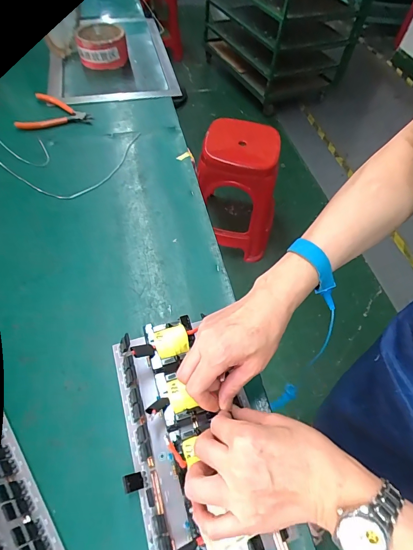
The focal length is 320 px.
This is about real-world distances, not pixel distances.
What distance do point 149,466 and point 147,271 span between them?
9.87 inches

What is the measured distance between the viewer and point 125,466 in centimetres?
34.2

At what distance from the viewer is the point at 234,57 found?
2.453 meters

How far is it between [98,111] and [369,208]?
2.048 ft

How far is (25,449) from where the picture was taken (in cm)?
34.4

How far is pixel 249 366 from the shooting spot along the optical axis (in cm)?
31.1

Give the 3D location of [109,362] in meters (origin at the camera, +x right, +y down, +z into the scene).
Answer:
(-0.121, 0.109, 0.403)

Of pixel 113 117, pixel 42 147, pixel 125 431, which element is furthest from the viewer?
pixel 113 117

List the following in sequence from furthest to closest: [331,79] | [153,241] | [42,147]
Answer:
[331,79] → [42,147] → [153,241]

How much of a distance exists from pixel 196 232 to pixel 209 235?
21 millimetres

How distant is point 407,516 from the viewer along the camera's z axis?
0.700ft

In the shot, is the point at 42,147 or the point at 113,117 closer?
the point at 42,147

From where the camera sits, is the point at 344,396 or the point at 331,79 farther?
the point at 331,79

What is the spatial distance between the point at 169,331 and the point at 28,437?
0.617ft

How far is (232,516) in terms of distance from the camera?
242 millimetres

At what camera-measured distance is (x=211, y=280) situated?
0.473 metres

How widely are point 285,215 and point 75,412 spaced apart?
1.589 metres

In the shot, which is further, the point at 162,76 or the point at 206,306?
the point at 162,76

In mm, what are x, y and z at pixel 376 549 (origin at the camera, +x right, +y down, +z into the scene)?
(109, 175, 206)

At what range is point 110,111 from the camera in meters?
0.710

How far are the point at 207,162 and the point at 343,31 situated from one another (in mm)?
1792

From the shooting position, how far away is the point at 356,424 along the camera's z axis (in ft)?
1.896

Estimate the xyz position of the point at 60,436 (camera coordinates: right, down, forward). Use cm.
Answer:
(-16.0, 17.6, 35.3)
